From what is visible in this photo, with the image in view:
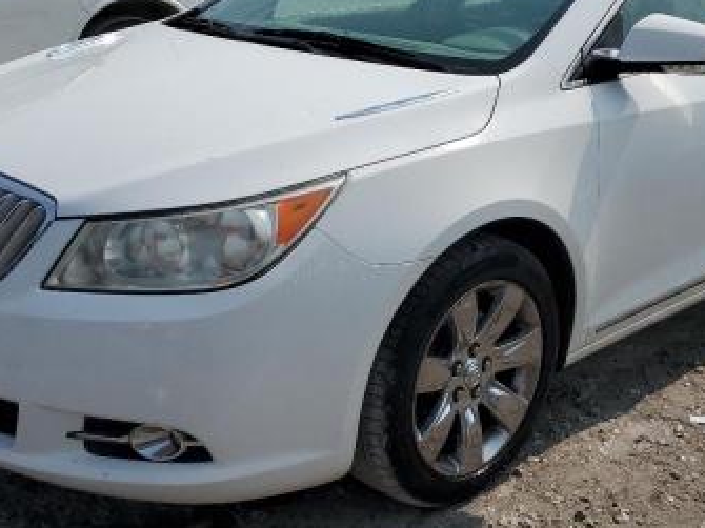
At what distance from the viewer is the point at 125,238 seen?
102 inches

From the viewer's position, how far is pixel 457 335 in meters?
2.98

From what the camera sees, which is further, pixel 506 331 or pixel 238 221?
pixel 506 331

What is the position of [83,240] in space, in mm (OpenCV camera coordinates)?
(-595, -53, 2592)

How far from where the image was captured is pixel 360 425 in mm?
2864

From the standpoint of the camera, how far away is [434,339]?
295 cm

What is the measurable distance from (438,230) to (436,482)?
70cm

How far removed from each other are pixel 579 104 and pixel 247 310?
49.9 inches

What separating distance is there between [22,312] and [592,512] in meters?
1.62

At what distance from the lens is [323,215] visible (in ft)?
8.69

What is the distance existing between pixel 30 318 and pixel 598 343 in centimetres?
176

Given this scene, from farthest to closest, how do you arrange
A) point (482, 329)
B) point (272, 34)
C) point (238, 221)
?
point (272, 34)
point (482, 329)
point (238, 221)

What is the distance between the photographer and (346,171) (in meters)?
2.71

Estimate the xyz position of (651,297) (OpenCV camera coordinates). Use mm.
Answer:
(959, 109, 3635)

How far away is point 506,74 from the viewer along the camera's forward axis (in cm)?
316

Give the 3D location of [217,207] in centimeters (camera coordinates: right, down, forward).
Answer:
(-30, -13, 259)

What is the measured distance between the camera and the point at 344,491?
323 centimetres

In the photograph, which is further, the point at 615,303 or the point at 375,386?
the point at 615,303

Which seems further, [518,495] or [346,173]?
[518,495]

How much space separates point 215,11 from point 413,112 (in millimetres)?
1434

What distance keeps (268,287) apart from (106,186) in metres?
0.44

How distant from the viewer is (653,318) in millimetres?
3728

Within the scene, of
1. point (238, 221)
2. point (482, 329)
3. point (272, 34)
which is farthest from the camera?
point (272, 34)
